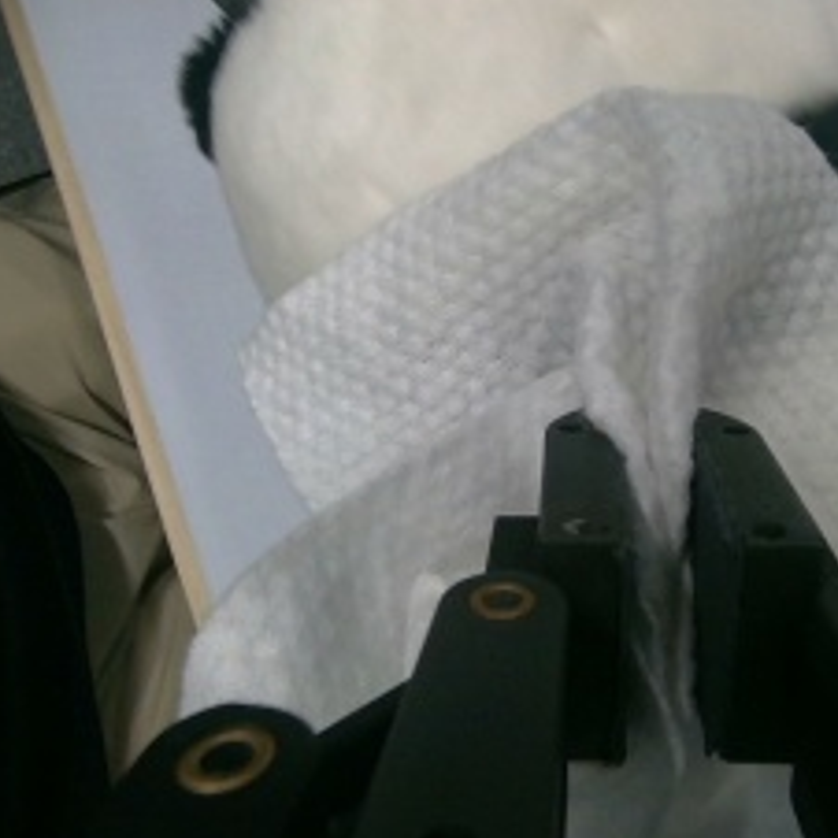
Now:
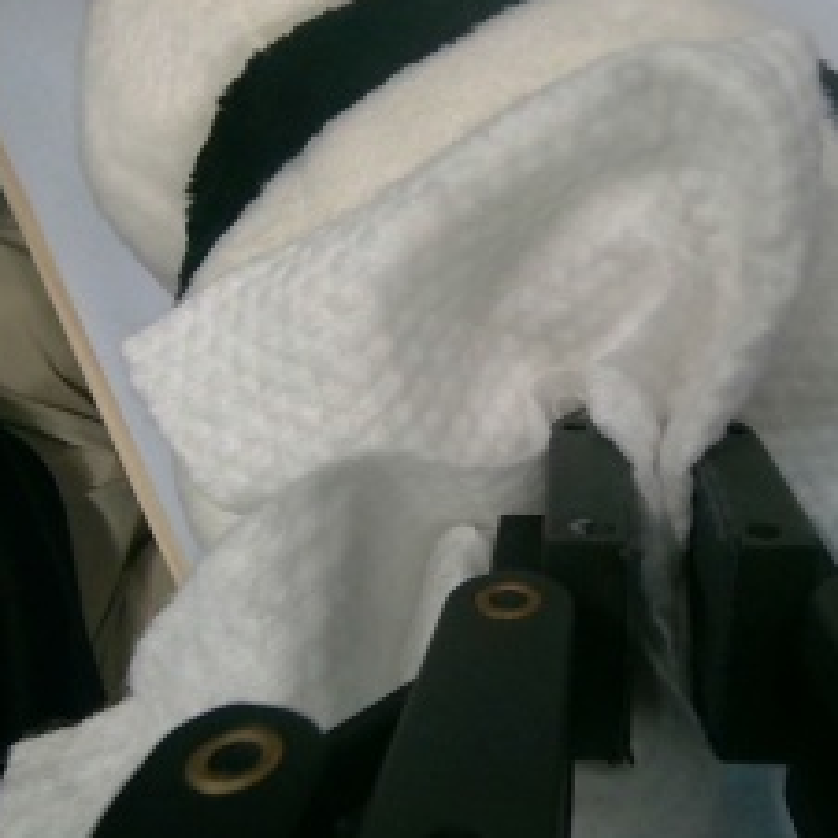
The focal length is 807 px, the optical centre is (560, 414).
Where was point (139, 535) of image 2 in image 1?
[154, 567]
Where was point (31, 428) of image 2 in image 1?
[52, 443]
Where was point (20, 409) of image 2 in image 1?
[43, 422]
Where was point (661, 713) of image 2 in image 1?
moved
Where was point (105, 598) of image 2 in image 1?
[112, 636]
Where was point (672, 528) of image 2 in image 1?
moved
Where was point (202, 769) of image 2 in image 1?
on the gripper
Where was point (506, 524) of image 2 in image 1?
on the gripper
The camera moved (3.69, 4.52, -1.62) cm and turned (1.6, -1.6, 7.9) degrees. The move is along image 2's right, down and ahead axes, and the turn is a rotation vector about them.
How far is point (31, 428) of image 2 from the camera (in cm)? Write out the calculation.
Match in image 1: (52, 443)
Lens distortion: small
Without the rotation = (52, 443) rotated by (-1.6, 1.6, -7.9) degrees = (92, 532)
Disparity in y = 532 − 428 = 104 px
Pixels from centre = 532 − 414 = 118 px
Depth = (focal length × move down − pixels from centre × move ahead) ÷ disparity = (807 × 4.52 − 118 × (-1.62)) ÷ 104 = (3647.64 − (-191.16)) ÷ 104 = 3838.8 ÷ 104 = 36.9 cm
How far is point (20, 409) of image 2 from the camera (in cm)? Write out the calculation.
Match in image 1: (43, 422)
Lens distortion: small
Without the rotation = (43, 422) rotated by (-1.6, 1.6, -7.9) degrees = (81, 513)
Disparity in y = 513 − 409 = 104 px
Pixels from centre = 513 − 414 = 99 px
Depth = (focal length × move down − pixels from centre × move ahead) ÷ disparity = (807 × 4.52 − 99 × (-1.62)) ÷ 104 = (3647.64 − (-160.38)) ÷ 104 = 3808.02 ÷ 104 = 36.6 cm
